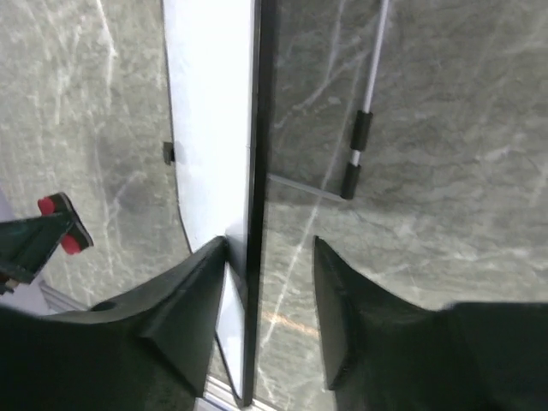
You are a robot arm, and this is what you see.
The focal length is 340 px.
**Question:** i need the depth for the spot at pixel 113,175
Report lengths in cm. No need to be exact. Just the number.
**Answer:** 42

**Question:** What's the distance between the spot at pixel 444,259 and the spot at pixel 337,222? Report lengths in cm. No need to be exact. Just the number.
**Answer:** 8

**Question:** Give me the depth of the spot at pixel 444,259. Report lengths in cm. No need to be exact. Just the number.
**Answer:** 24

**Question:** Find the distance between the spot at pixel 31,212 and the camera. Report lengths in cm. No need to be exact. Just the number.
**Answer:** 62

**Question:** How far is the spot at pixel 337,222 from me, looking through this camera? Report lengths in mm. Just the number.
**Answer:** 274

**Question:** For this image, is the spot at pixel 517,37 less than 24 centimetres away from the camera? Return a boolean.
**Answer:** True

